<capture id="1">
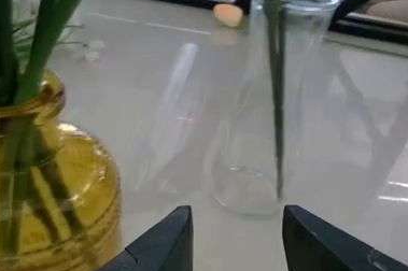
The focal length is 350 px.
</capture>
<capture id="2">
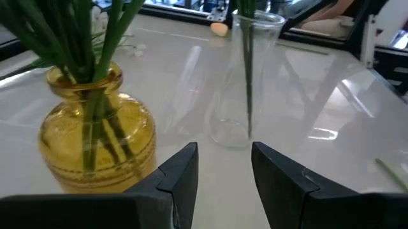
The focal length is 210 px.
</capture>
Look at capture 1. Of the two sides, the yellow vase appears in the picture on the left.
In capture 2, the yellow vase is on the left.
